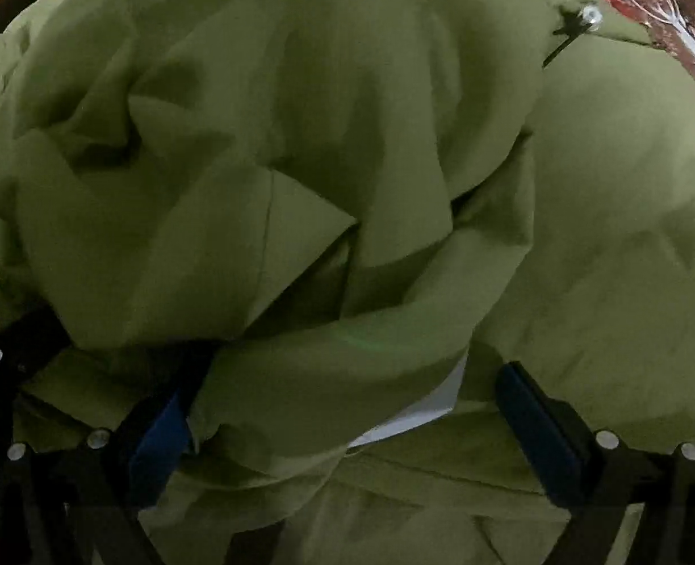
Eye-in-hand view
Judging by depth only, is the spot at pixel 606,285 nearer to the viewer than the spot at pixel 334,425? (Y/N) N
Roughly how far is the spot at pixel 499,460 from the spot at pixel 643,373 in the actual scene? Report lengths in cm. Just the number. 7.0
what is distance of the spot at pixel 515,514 to the camera
Report lengths in cm. Just the number. 8.7
Could you estimate how far the spot at pixel 499,460 is from the camera? Report lengths in cm. Just the number. 9.5
From where this photo was taken, how far away is the spot at pixel 643,373? Report lengths in cm. Just the number. 9.8
Let me know the depth of the spot at pixel 256,560. Report lengths in cm. Just the number. 8.3
